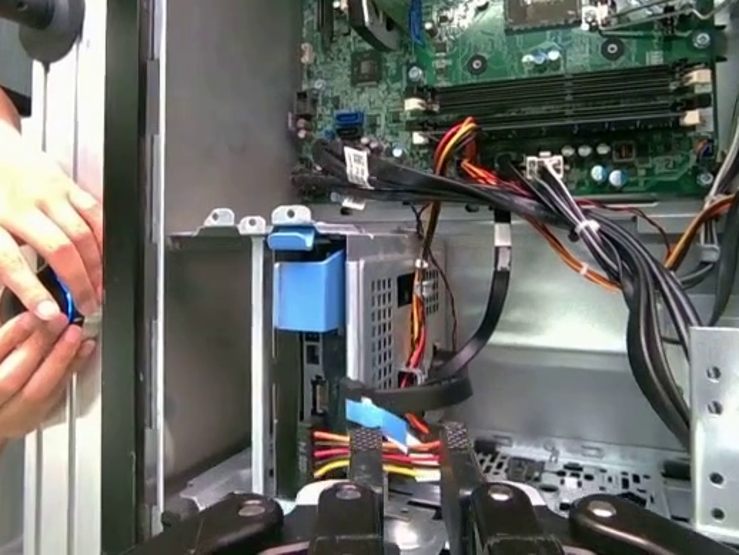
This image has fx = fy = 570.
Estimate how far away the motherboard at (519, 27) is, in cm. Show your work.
True size ~ 24.7 cm
Opposite edges: (304, 19), (717, 36)
Size in the image = sqrt((717 - 304)**2 + (36 - 19)**2) = 413 px
Depth = focal length * true size / size in the image = 570 * 24.7 / 413 = 34.1 cm
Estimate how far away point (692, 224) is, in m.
0.273
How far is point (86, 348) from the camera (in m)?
0.458
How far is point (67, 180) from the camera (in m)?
0.472
